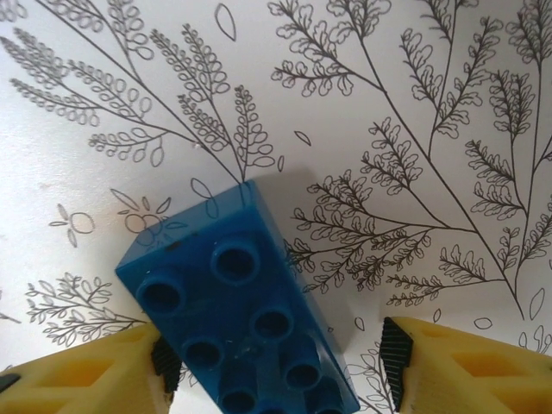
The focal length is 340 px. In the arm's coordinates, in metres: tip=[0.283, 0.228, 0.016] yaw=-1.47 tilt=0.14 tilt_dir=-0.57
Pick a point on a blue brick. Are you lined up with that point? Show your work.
Blue brick: pixel (241, 319)
Where the gripper would land: (282, 335)
Gap right in the picture ≈ -0.010 m
Gap up in the picture ≈ 0.017 m
Picture right, in the arm's axes = (cos(yaw), sin(yaw)) = (cos(-1.47), sin(-1.47)) = (0.101, -0.995)
Picture up, in the arm's axes = (-sin(yaw), cos(yaw)) = (0.995, 0.101)
Move = gap right · picture right + gap up · picture up = -0.010 · (0.101, -0.995) + 0.017 · (0.995, 0.101) = (0.016, 0.012) m
Goal = tip + move = (0.283, 0.228) + (0.016, 0.012) = (0.299, 0.240) m
Length of the move = √(0.016² + 0.012²) = 0.02000 m
Lined up (within 0.02 m)? 0.02000 ≥ 0.02, so no
